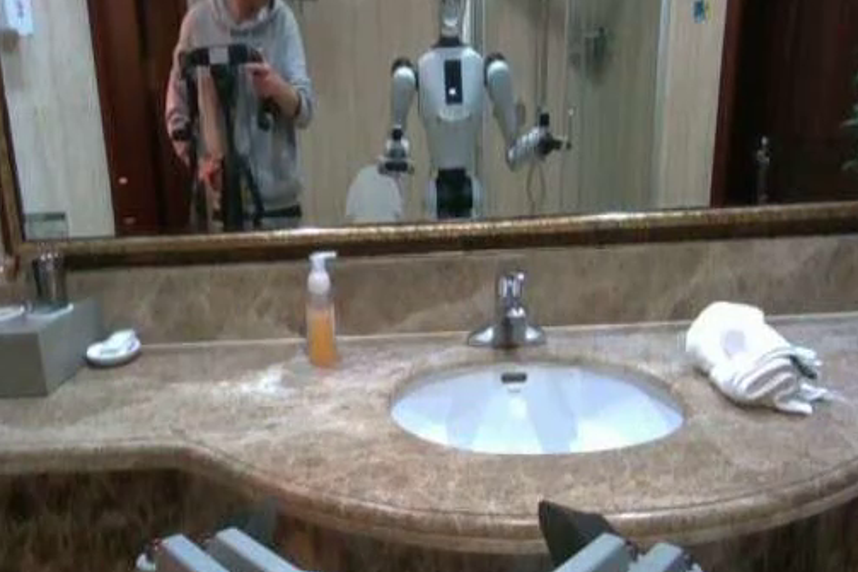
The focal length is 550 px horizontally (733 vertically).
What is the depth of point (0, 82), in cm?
90.2
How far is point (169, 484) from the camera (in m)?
0.71
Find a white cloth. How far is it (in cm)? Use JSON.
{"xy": [742, 354], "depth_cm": 68.9}
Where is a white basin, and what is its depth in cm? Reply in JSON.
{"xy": [606, 410], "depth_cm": 78.2}
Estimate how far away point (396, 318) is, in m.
0.96
